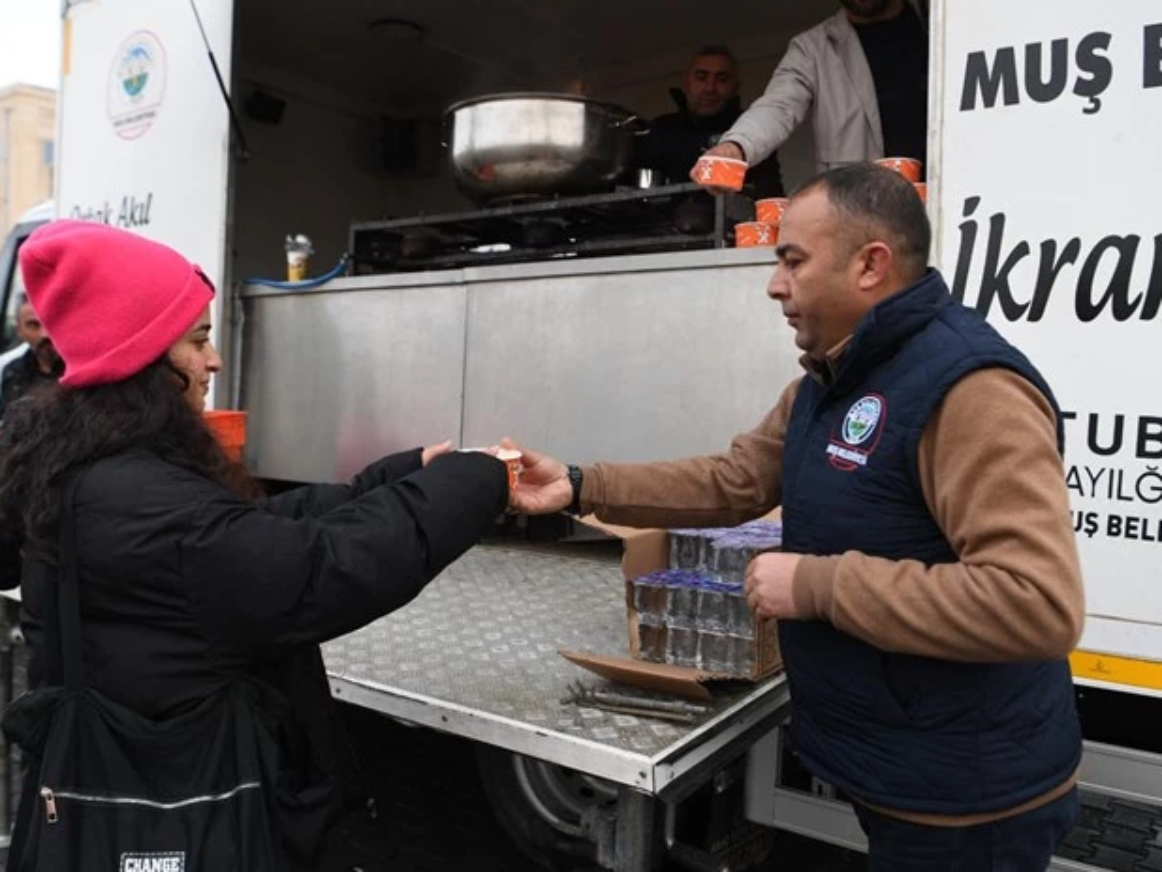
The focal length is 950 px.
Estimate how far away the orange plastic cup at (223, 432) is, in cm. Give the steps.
Edges: (234, 409), (234, 460)
Real size: about 21.6 cm
Size in pixels = 460 - 409 = 51 px
Depth = focal length * real size / size in pixels = 950 * 21.6 / 51 = 402.4 cm
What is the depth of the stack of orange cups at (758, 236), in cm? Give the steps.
Edges: (734, 235), (777, 235)
Real size: about 13.6 cm
Size in pixels = 777 - 734 = 43 px
Depth = focal length * real size / size in pixels = 950 * 13.6 / 43 = 300.5 cm
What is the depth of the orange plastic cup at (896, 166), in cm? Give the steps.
Edges: (882, 158), (922, 180)
Real size: about 13.1 cm
Size in pixels = sqrt((922 - 882)^2 + (180 - 158)^2) = 46 px
Depth = focal length * real size / size in pixels = 950 * 13.1 / 46 = 270.5 cm
